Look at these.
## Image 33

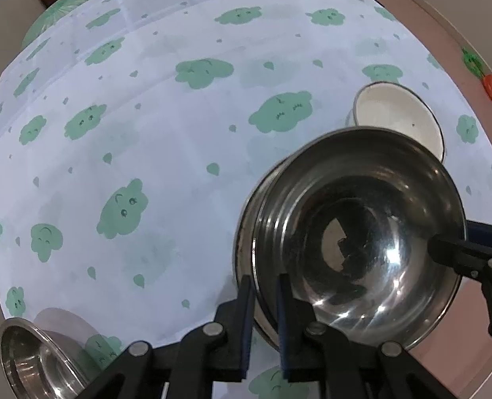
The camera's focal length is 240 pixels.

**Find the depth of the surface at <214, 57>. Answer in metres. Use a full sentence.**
Judging by eye, the surface at <214, 57> is 0.255 m from the camera.

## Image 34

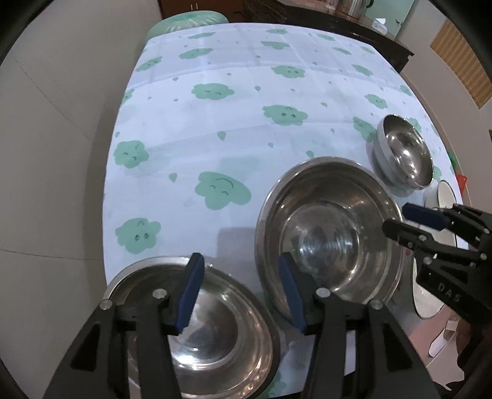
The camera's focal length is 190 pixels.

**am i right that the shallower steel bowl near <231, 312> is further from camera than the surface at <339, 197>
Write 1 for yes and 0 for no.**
0

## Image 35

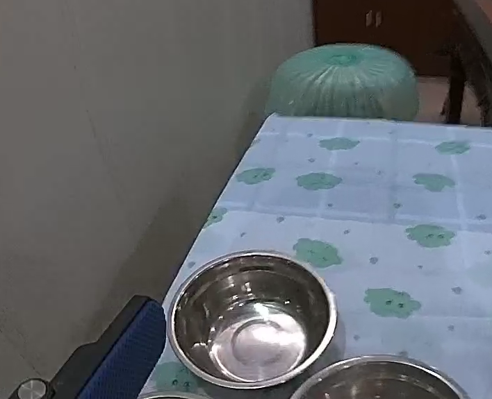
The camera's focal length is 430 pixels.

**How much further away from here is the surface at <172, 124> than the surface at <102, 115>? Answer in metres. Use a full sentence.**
The additional distance from the camera to the surface at <172, 124>, beyond the surface at <102, 115>, is 0.273 m.

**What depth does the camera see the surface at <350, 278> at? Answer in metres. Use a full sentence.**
The depth of the surface at <350, 278> is 0.516 m.

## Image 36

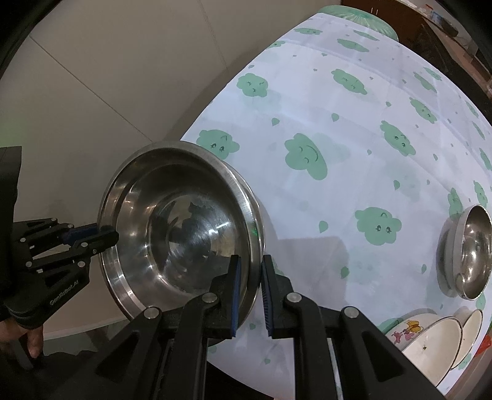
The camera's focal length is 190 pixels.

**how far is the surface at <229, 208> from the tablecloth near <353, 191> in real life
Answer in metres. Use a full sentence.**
Measured point to point, the tablecloth near <353, 191> and the surface at <229, 208> are 0.148 m apart.

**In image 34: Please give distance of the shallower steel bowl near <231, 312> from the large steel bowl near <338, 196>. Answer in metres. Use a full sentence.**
Taking depth into account, the shallower steel bowl near <231, 312> and the large steel bowl near <338, 196> are 0.181 m apart.

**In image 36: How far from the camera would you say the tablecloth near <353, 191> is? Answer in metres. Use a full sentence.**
The camera is separated from the tablecloth near <353, 191> by 0.200 m.

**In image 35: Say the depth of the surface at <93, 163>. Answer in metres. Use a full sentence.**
The surface at <93, 163> appears at a camera distance of 0.781 m.

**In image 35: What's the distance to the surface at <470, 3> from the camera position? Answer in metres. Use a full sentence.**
The camera is separated from the surface at <470, 3> by 1.422 m.

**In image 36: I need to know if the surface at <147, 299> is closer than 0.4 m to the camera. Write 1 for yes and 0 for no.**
1

